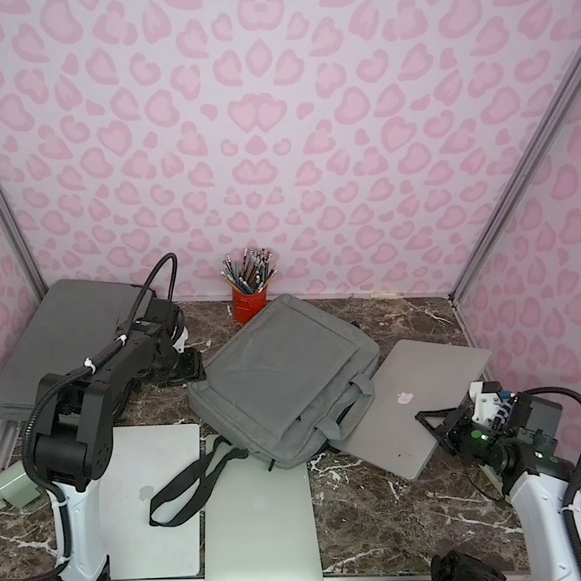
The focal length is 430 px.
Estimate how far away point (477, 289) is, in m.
1.194
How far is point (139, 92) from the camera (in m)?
0.861
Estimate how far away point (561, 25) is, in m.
0.768
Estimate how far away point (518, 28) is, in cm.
77.8
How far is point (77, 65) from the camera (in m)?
0.824
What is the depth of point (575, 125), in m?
0.846
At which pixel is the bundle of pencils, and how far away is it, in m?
(250, 276), 1.113 m
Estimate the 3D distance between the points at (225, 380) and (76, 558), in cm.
47.8
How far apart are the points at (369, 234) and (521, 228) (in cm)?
34.2
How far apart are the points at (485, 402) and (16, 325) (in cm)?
108.1
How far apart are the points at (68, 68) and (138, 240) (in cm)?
40.4
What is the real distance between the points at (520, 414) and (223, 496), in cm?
54.6
